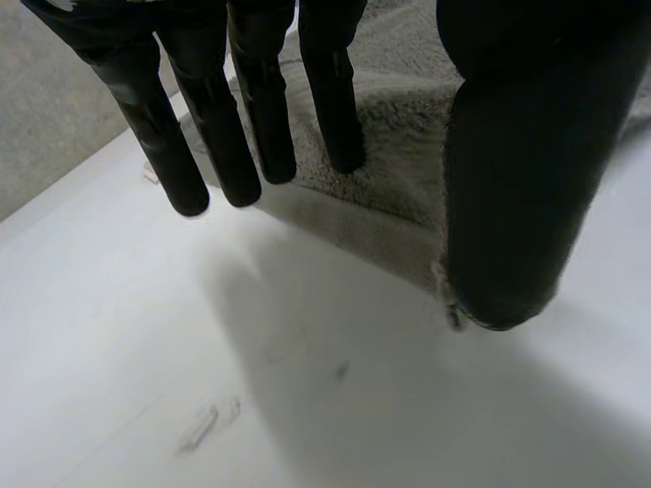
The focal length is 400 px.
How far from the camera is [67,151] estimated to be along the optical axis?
0.564 m

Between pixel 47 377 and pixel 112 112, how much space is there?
481mm

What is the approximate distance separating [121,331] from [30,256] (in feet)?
0.787

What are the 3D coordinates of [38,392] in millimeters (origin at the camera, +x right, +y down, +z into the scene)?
(-146, 74, 200)

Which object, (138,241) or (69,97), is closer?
(138,241)

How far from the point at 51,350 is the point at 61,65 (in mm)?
469

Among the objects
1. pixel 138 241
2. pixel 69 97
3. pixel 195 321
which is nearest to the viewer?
pixel 195 321

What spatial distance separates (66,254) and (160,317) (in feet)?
0.588

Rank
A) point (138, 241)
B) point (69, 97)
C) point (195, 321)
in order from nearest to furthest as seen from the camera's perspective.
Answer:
point (195, 321)
point (138, 241)
point (69, 97)

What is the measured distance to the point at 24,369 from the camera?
0.223 m

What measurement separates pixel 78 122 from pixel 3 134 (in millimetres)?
89

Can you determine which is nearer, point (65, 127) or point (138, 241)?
point (138, 241)

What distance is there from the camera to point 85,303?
0.787 feet

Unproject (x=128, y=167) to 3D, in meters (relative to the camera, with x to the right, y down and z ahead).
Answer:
(-0.207, -0.084, 0.415)

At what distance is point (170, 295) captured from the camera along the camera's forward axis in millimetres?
202

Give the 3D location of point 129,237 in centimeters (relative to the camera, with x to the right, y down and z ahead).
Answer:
(-13.7, -0.7, 27.7)

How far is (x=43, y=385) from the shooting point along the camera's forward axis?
0.663 ft

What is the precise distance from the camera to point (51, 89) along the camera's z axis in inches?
20.83

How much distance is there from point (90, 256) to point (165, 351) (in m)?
0.158

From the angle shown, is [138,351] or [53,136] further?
[53,136]

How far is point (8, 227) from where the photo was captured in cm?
50.8

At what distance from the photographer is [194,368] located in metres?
0.159

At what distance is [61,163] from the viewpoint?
566 mm
